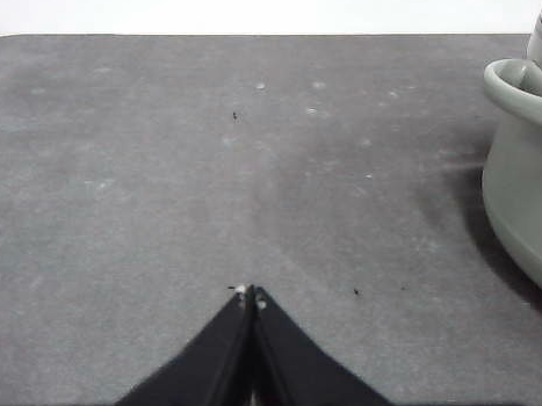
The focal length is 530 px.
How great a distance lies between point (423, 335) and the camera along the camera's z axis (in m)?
0.283

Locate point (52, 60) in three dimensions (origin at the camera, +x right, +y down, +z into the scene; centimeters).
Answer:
(-26.5, -17.3, 63.1)

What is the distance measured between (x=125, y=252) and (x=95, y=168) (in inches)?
4.52

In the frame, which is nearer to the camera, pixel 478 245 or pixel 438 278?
pixel 438 278

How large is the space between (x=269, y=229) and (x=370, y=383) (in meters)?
0.131

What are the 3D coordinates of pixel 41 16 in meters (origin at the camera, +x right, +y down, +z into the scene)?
(-0.312, -0.253, 0.705)

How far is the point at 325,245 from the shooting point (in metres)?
0.345

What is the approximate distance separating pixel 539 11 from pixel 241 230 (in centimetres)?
63.7

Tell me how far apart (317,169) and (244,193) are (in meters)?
0.069

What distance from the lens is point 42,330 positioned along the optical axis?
27.6cm

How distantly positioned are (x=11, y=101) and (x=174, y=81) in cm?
16.8

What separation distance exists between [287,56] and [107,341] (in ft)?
1.573

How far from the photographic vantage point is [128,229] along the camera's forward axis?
1.153 feet

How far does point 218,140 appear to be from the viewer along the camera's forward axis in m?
0.465

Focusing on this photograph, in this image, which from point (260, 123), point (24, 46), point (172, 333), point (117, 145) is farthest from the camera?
point (24, 46)

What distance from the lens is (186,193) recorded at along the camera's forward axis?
392 mm

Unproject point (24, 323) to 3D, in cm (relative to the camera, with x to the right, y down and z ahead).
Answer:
(-13.2, 6.5, 28.0)

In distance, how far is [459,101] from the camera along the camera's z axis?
0.551 m

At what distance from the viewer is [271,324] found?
0.109 meters

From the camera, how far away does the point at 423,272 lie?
32.5 centimetres

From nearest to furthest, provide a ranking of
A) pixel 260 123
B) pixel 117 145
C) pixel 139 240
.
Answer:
pixel 139 240, pixel 117 145, pixel 260 123

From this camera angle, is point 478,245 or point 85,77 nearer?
point 478,245

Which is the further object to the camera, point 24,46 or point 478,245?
point 24,46
